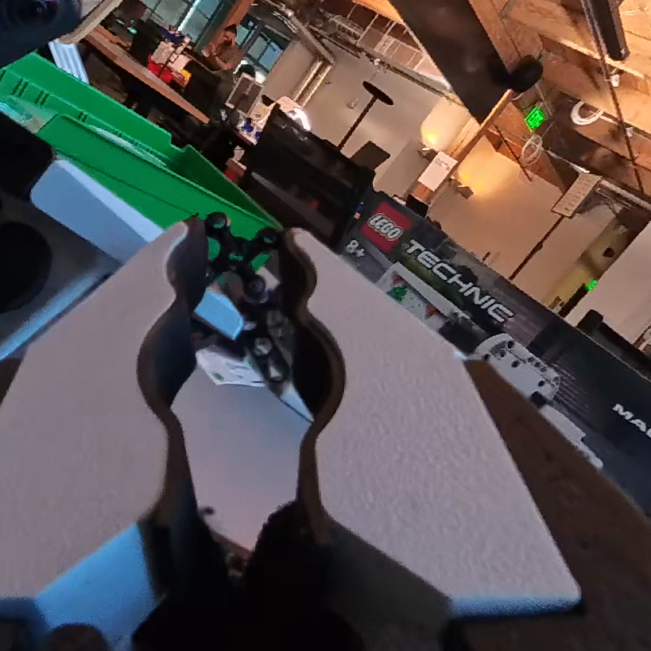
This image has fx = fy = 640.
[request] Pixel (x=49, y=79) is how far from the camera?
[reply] Approximately 58.1 centimeters.
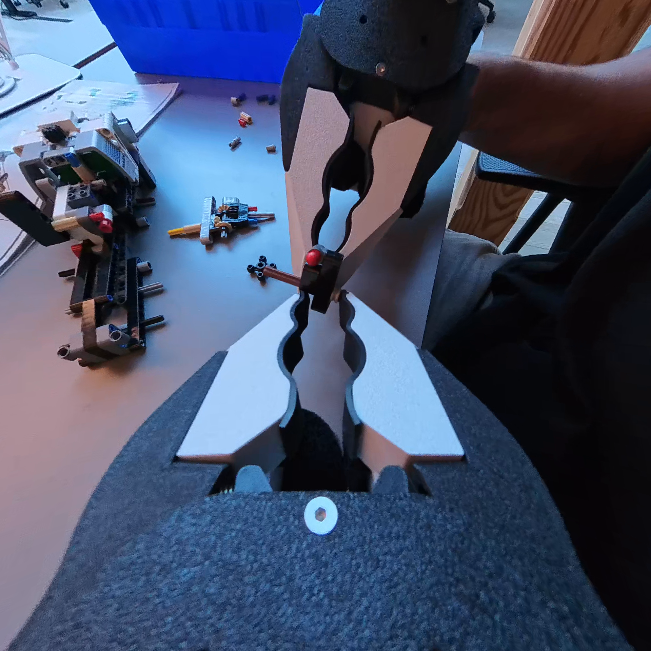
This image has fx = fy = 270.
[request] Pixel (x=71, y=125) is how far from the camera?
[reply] Approximately 21.3 centimeters.
